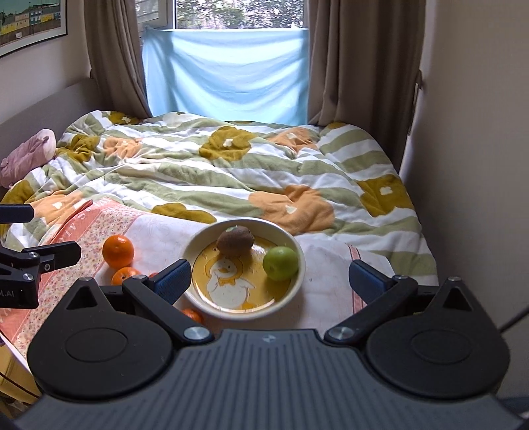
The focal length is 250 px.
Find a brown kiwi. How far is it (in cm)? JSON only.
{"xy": [235, 240], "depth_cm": 39.9}
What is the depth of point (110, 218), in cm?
48.6
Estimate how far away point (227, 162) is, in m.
0.986
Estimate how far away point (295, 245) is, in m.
0.404
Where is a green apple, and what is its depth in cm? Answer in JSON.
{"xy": [280, 262], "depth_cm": 35.7}
